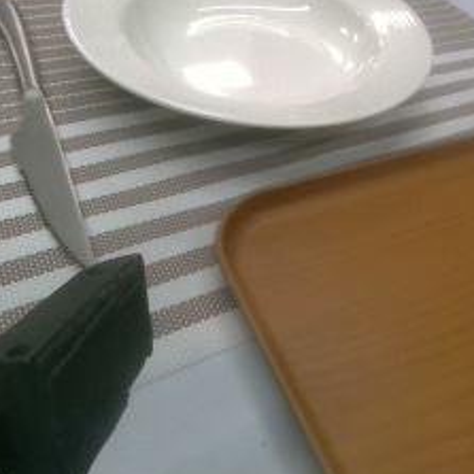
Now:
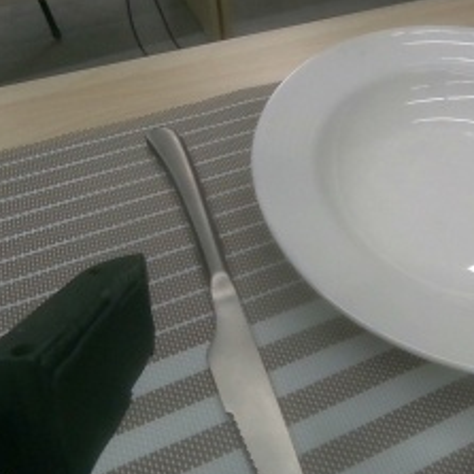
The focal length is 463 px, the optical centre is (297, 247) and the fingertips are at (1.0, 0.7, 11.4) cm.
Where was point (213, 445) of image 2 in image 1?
[0, 193]
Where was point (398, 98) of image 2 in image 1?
out of view
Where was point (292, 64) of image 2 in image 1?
out of view
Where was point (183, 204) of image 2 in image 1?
[9, 48]
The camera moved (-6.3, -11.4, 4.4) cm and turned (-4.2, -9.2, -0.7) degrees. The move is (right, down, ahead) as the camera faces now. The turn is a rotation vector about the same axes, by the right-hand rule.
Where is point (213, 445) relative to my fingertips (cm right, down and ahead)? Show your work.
Match in image 1: (0, 193)
Lens distortion: small
Corrected for the turn = (0, 193) rotated by (4.2, 9.2, 0.7) degrees = (94, 161)
Parallax in y = 161 - 445 = -284 px
Pixels from centre = 161 - 247 = -86 px
Depth = (focal length * move down - pixels from centre * move ahead) / parallax = (463 * (-11.4) - (-86) * 4.4) / (-284) = (-5278.2 - (-378.4)) / (-284) = -4899.8 / (-284) = 17.3 cm
Right of the camera = (x - centre x) * depth / focal length = (213 - 297) * 17.3 / 463 = -3.1 cm
Down from the camera = (y - centre y) * depth / focal length = (445 - 247) * 17.3 / 463 = 7.4 cm
Offset = (right, down, depth) - fingertips = (-3.1, 7.4, 17.3) - (1.0, 0.7, 11.4) = (-4.1, 6.7, 5.9) cm
Between the fingers? no
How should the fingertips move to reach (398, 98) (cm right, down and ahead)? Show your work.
Match in image 1: out of view, so can't triangulate
Depth ≈ 26.0 cm
Right of the camera = (x - centre x) * depth / focal length = (398 - 297) * 26.0 / 463 = 5.7 cm
Down from the camera = (y - centre y) * depth / focal length = (98 - 247) * 26.0 / 463 = -8.4 cm
Offset = (right, down, depth) - fingertips = (5.7, -8.4, 26.0) - (1.0, 0.7, 11.4) = (4.7, -9.1, 14.6) cm
Between the fingers? no
